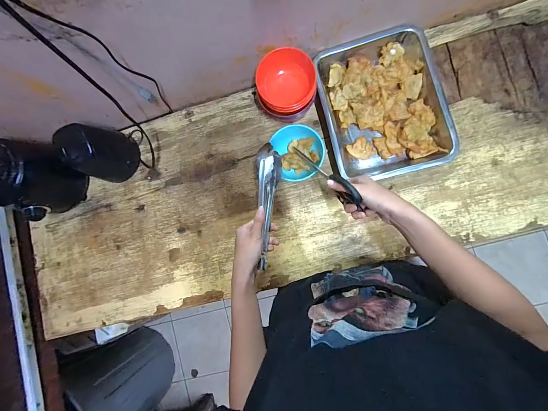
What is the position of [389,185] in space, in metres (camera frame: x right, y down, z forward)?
(0.237, -0.040, 0.540)

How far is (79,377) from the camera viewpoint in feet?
3.087

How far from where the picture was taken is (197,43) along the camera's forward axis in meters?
0.458

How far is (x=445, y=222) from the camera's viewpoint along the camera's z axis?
516mm

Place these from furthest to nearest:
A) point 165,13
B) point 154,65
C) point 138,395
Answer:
point 138,395, point 154,65, point 165,13

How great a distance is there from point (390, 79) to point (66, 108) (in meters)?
0.640

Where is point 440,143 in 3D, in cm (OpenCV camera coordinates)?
(32.2, -12.0, 51.0)

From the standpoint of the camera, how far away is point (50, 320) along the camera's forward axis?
61.0 cm

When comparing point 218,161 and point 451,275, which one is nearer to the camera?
point 451,275

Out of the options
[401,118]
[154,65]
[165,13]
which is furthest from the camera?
[401,118]

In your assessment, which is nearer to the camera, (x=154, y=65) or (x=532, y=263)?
(x=154, y=65)

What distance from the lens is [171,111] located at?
2.016 feet

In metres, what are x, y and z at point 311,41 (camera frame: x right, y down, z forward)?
(0.071, -0.309, 0.497)

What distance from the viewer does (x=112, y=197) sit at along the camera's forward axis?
629mm

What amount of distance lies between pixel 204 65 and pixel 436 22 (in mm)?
473

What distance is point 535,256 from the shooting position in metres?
1.120

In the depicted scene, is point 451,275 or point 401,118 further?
point 401,118

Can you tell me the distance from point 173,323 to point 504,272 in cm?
153.9

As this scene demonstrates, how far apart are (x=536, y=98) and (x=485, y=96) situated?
0.087 meters

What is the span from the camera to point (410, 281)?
0.408m

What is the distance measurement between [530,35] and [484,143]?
22.7cm

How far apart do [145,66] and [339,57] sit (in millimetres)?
380

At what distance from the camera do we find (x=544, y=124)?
1.643 ft
